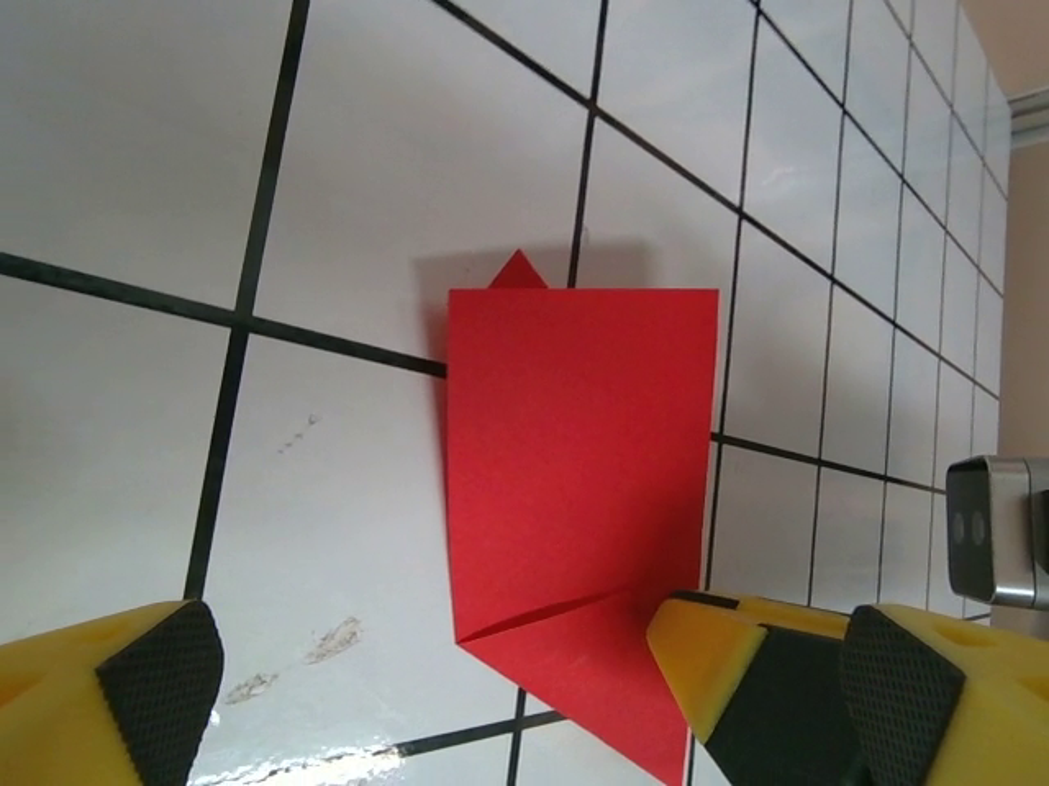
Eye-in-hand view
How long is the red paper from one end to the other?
13.0 cm
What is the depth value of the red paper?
18.9 cm
